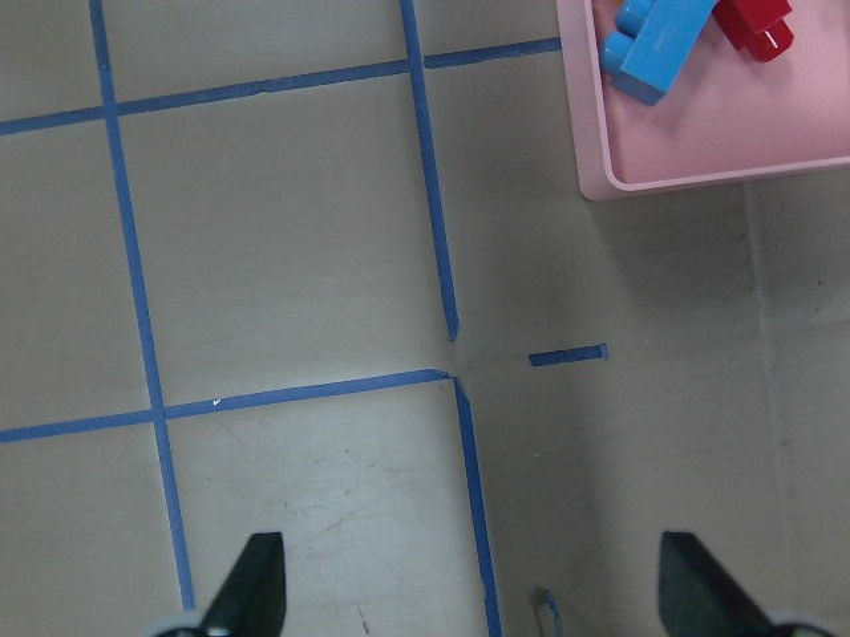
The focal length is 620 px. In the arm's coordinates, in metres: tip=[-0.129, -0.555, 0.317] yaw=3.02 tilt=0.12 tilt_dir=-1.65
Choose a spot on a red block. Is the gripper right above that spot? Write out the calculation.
Red block: at (753, 25)
Where the gripper would land: (450, 396)
Error right in the image ≈ 0.219 m
Error up in the image ≈ 0.263 m
Image right, in the arm's axes = (cos(yaw), sin(yaw)) = (cos(3.02), sin(3.02)) = (-0.993, 0.121)
Image up, in the arm's axes = (-sin(yaw), cos(yaw)) = (-0.121, -0.993)
Move = error right * image right + error up * image up = 0.219 * (-0.993, 0.121) + 0.263 * (-0.121, -0.993) = (-0.249, -0.235) m
Target = tip + move = (-0.129, -0.555) + (-0.249, -0.235) = (-0.378, -0.790) m
Distance to move = sqrt((-0.249)^2 + (-0.235)^2) = 0.342 m
Lined up (within 0.02 m)? 0.342 >= 0.02, so no
